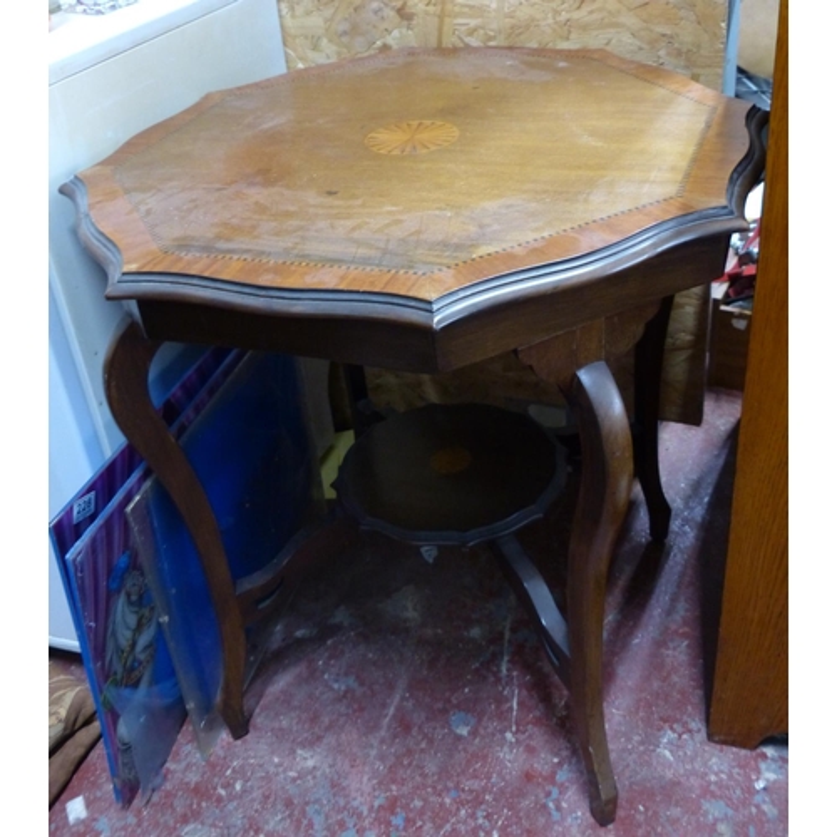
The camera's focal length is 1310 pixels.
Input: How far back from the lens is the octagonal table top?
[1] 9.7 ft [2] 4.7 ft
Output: [2] 4.7 ft
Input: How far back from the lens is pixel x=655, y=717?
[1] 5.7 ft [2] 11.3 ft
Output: [1] 5.7 ft
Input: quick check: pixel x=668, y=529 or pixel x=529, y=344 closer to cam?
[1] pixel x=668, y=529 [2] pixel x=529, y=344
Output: [2] pixel x=529, y=344
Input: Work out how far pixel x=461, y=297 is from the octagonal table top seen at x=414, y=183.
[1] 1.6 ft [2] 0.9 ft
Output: [2] 0.9 ft
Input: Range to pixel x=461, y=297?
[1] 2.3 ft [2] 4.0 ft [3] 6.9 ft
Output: [2] 4.0 ft
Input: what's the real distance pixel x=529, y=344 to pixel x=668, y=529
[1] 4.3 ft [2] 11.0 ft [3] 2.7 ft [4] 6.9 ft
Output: [3] 2.7 ft
